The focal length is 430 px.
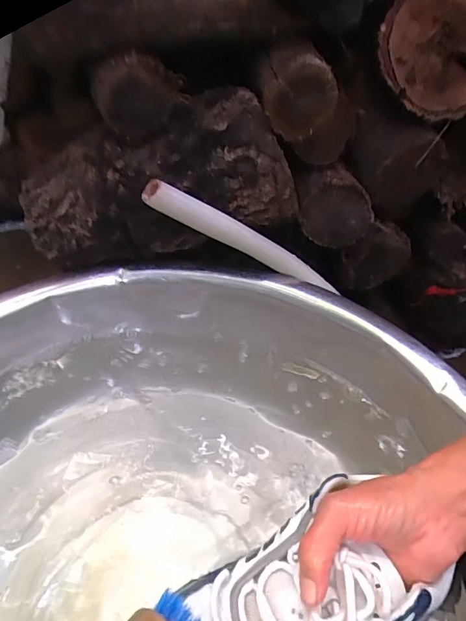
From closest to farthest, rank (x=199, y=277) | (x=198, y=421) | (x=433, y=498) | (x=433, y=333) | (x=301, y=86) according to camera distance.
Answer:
(x=433, y=498) → (x=301, y=86) → (x=198, y=421) → (x=199, y=277) → (x=433, y=333)

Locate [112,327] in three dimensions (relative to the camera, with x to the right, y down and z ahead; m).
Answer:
(-0.148, 0.020, 0.532)

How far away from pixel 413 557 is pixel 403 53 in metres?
0.423

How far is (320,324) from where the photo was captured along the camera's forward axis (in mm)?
469

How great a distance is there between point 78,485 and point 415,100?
0.529 meters

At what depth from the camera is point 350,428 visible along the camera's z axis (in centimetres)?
43.4

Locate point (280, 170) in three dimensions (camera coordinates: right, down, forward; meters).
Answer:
(0.047, -0.138, 0.427)

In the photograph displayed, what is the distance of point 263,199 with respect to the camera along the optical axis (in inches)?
17.38

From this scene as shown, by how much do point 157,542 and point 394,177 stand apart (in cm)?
44.9

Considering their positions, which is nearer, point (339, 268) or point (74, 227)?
point (74, 227)

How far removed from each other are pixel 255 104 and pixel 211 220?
119mm

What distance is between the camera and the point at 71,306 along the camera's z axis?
504 mm

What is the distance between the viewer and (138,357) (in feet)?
1.605

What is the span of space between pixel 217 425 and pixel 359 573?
202 millimetres

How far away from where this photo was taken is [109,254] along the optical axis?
48.4 centimetres

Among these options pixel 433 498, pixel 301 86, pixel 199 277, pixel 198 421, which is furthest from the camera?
pixel 199 277

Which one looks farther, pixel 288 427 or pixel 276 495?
pixel 288 427

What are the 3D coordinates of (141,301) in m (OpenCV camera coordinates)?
(-0.110, -0.011, 0.521)

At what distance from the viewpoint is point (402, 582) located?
0.284m

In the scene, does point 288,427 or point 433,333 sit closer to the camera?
point 288,427

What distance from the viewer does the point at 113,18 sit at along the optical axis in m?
0.370

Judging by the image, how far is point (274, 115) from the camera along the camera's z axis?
0.405 metres

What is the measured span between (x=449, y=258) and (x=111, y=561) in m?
0.558
